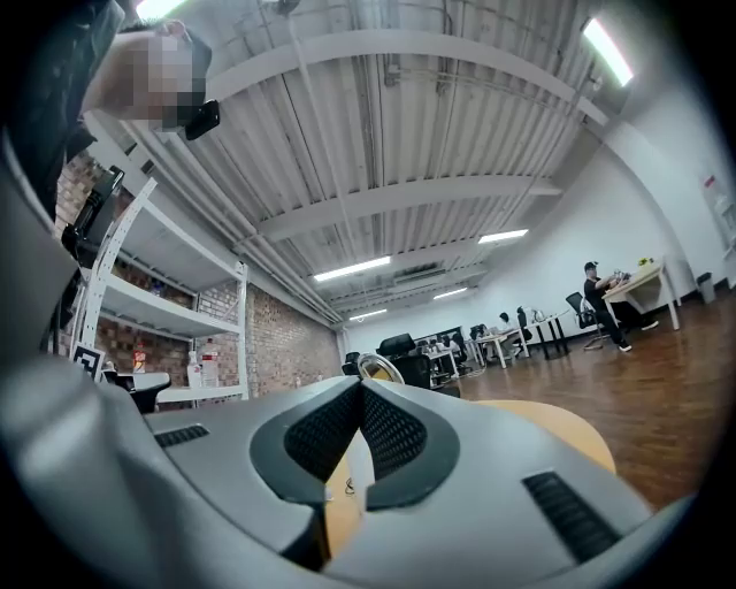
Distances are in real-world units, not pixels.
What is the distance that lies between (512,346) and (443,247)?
286.1cm

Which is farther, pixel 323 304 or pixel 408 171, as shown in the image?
pixel 323 304

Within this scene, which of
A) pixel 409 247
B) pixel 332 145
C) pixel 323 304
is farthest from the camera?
pixel 323 304

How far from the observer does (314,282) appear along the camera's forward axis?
355.2cm

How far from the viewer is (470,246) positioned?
3350mm

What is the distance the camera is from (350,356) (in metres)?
3.086

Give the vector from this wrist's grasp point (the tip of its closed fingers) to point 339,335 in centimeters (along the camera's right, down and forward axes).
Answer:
(-75.3, 115.2, 472.2)

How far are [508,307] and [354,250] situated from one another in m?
4.060

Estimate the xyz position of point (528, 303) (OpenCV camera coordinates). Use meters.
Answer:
(3.723, 0.233, 3.146)

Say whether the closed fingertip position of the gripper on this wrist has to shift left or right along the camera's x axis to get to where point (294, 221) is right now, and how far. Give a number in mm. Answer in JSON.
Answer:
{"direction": "left", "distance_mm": 833}

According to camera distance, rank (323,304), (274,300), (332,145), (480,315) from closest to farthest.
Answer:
(332,145)
(274,300)
(323,304)
(480,315)

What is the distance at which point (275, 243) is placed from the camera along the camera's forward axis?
7.792 feet

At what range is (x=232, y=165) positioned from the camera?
121.4cm

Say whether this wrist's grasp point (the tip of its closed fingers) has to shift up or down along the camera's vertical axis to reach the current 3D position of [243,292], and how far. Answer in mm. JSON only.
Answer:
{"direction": "up", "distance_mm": 55}

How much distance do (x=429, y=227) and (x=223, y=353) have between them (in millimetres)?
3411

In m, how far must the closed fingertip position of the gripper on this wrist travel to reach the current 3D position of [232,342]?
2.136

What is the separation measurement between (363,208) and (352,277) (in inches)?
77.10

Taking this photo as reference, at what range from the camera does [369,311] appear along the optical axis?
186.24 inches

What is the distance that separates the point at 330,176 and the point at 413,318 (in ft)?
12.542

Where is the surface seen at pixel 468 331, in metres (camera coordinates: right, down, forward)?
(2.760, 1.053, 4.254)

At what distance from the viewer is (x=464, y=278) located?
14.239 ft

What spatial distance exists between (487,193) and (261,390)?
3907 millimetres

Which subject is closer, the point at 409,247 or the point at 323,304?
the point at 409,247

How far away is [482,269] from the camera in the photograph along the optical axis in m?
4.301

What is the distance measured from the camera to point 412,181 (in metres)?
1.940

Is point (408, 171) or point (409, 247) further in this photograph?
point (409, 247)

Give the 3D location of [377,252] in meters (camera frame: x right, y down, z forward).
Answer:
(0.212, -0.768, 3.237)
